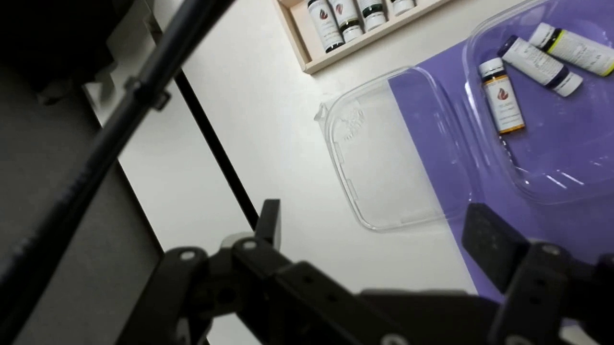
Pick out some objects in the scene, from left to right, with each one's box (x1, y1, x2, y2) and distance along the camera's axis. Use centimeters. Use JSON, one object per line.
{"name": "wooden tray", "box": [272, 0, 452, 74], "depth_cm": 42.7}
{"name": "small labeled bottle", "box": [307, 0, 344, 53], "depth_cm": 40.0}
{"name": "clear plastic lid", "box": [316, 68, 479, 231], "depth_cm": 41.5}
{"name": "purple mat", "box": [390, 0, 614, 299], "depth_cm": 36.7}
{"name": "clear plastic container", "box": [463, 0, 614, 205], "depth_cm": 36.2}
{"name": "small labeled bottle", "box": [479, 58, 525, 135], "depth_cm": 35.8}
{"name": "small labeled bottle", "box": [497, 35, 583, 97], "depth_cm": 34.2}
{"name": "small labeled bottle", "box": [529, 23, 614, 77], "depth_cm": 32.9}

